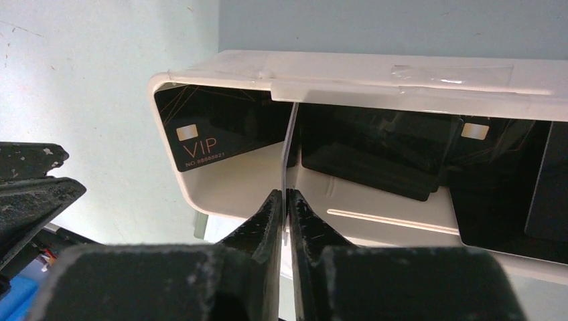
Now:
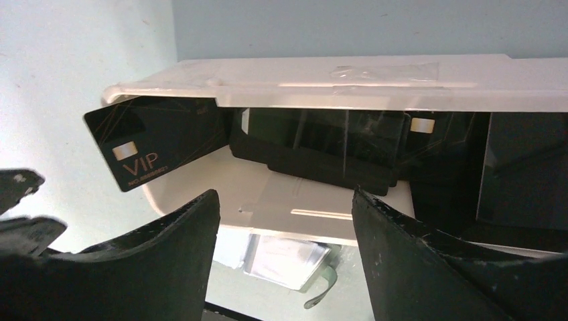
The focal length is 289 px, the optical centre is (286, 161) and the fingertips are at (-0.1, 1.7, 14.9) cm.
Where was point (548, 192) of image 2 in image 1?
out of view
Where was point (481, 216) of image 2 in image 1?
[529, 229]
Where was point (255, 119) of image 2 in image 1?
[302, 115]
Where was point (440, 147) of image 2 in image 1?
[491, 154]
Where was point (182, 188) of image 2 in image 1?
[215, 182]
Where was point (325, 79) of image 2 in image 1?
[386, 79]
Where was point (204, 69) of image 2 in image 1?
[252, 60]
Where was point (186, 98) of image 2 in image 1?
[238, 90]
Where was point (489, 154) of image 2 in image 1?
[545, 165]
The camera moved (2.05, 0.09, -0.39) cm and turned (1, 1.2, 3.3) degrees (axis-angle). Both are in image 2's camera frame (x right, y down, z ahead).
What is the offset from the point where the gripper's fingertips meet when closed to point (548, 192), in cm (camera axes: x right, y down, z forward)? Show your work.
Match in image 1: out of view, so can't triangulate
Depth by eye: about 14.9 cm
Right of the camera: about 13.7 cm
Down from the camera: about 1.6 cm
Offset = (right, down, depth) - fingertips = (13.7, 1.6, 14.9) - (-0.1, 1.7, 14.9) = (13.8, -0.1, 0.0) cm
Between the fingers? no
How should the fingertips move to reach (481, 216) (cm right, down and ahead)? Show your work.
Match in image 1: (529, 229)
Lens distortion: small
With the camera's turn undone = (529, 229) rotated by (-1, -1.2, -3.3) degrees = (523, 219)
Shift in x = 523 - 481 = 42 px
Pixels from centre = 523 - 286 = 237 px
Depth = (focal length * move right - pixels from centre * move ahead) / shift = (289 * 2.05 - 237 * (-0.39)) / 42 = (592.45 - (-92.43)) / 42 = 684.88 / 42 = 16.3 cm
Right of the camera: about 11.2 cm
Down from the camera: about 3.1 cm
Offset = (right, down, depth) - fingertips = (11.2, 3.1, 16.3) - (-0.1, 1.7, 14.9) = (11.3, 1.4, 1.4) cm
Between the fingers? no
